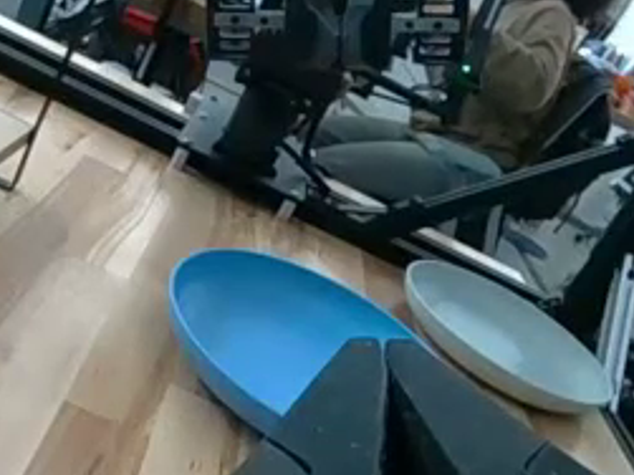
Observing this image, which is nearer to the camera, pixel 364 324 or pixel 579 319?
pixel 364 324

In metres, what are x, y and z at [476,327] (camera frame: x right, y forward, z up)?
(0.141, 0.727, -0.079)

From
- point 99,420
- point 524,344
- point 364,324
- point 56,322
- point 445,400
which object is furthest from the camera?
point 524,344

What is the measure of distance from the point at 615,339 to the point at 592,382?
79 mm

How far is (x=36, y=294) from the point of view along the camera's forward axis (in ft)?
1.49

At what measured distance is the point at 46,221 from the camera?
0.54 meters

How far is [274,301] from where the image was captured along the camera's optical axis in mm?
559

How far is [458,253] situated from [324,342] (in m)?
0.32

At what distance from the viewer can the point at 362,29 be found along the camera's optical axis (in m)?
0.57

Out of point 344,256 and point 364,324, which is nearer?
point 364,324

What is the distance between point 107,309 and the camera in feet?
1.55

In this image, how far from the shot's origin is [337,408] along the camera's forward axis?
82 mm

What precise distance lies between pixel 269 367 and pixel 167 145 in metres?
0.32

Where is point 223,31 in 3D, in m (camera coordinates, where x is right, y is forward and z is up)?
(-0.070, 0.610, 0.154)

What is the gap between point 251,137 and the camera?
2.465 ft

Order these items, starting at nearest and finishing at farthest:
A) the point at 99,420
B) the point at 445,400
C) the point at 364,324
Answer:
the point at 445,400
the point at 99,420
the point at 364,324

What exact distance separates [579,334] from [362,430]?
2.567ft

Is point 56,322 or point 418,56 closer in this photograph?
point 56,322

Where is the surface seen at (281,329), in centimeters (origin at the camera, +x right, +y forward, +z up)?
(-2.3, 54.5, -6.1)

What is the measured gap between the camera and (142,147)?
0.75 metres

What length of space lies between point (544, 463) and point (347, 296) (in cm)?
51.2

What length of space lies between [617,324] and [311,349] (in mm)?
358

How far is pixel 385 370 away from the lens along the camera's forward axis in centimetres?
9.3
